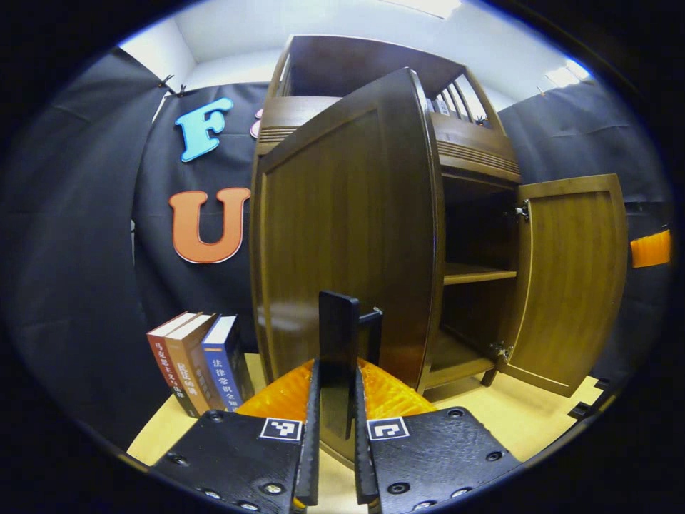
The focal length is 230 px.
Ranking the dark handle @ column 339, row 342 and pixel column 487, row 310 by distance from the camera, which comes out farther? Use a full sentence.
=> In this photo, of the dark handle @ column 339, row 342 and pixel column 487, row 310, the more distant one is pixel column 487, row 310.
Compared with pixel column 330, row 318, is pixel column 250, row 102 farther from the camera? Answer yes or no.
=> Yes.
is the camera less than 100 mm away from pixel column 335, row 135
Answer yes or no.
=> No.
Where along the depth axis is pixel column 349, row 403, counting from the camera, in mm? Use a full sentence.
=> The picture puts pixel column 349, row 403 at a depth of 102 mm.
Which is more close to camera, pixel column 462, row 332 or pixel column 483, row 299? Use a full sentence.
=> Of pixel column 462, row 332 and pixel column 483, row 299, the camera is closer to pixel column 483, row 299.
